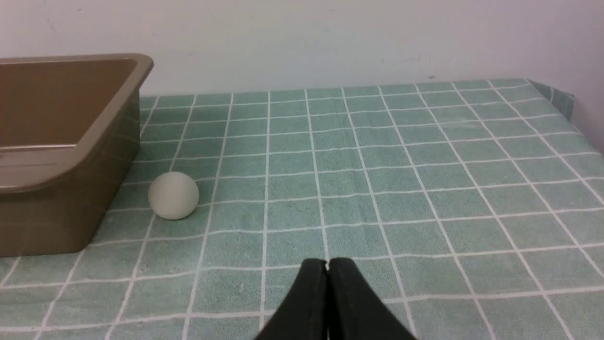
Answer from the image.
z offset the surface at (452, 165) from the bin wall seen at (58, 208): 4.4 inches.
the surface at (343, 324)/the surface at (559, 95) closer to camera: The surface at (343, 324).
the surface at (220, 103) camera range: 22.2 inches.
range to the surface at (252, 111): 21.3 inches.
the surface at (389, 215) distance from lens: 14.4 inches.
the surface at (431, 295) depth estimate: 11.6 inches.
